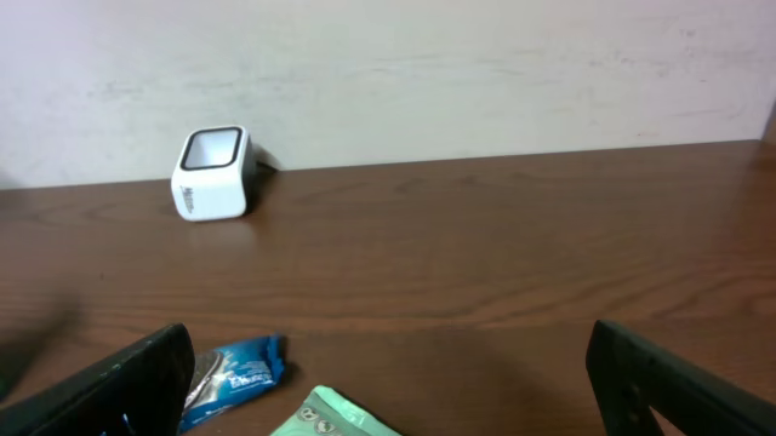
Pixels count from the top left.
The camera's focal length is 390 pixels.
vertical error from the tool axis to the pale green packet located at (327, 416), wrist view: Down: 145 millimeters
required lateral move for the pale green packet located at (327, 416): Left
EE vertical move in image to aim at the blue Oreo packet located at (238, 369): Down
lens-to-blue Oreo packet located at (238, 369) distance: 265 millimeters
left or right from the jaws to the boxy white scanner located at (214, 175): Left
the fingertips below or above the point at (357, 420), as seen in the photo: Above
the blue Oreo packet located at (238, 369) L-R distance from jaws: Left: 100 millimeters
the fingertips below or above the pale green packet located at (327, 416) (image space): Above
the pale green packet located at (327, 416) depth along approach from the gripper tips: 100 millimeters
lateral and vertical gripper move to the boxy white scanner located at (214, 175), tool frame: Left: 212 millimeters, then down: 83 millimeters
